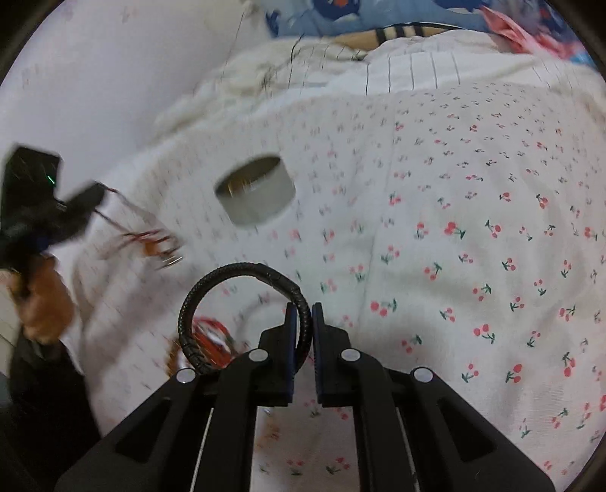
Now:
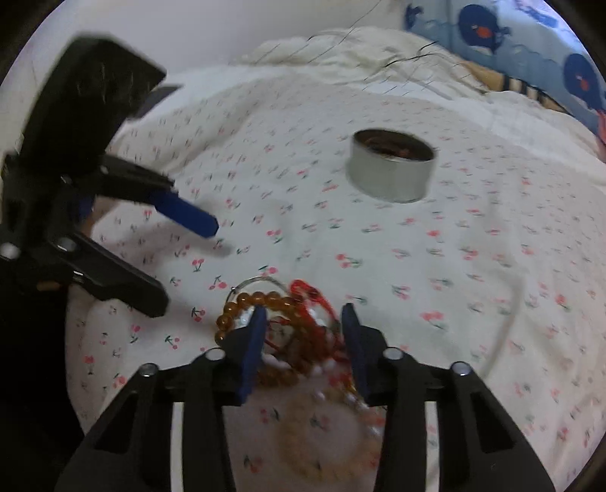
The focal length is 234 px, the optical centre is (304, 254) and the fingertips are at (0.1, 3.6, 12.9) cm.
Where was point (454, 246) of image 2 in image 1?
[313, 237]
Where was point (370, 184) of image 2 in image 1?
[241, 217]
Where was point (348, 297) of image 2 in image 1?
[233, 318]
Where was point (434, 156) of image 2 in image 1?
[281, 165]
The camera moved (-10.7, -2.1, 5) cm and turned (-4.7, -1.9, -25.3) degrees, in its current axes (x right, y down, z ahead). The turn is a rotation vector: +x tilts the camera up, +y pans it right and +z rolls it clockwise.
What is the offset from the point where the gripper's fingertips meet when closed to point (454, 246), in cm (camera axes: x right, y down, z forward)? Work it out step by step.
Match in image 1: (313, 237)
Lens distortion: too large to triangulate
Depth by eye ≈ 17.7 cm
Right of the camera ≈ 13.3 cm
Down from the camera ≈ -0.7 cm
Offset = (right, down, depth) - fingertips = (13.3, -0.7, 17.7) - (0.1, 3.6, 12.9) = (13.2, -4.3, 4.8) cm
Would the fingertips close on that exact spot? no
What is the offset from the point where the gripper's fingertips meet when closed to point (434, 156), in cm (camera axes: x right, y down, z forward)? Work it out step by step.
Match in image 1: (281, 165)
Lens distortion: too large to triangulate
Depth by eye ≈ 20.3 cm
Right of the camera ≈ 13.8 cm
Down from the camera ≈ -10.3 cm
Offset = (right, down, depth) - fingertips = (13.8, -10.3, 20.3) - (0.1, 3.6, 12.9) = (13.7, -13.9, 7.4) cm
Would the fingertips close on that exact spot? no
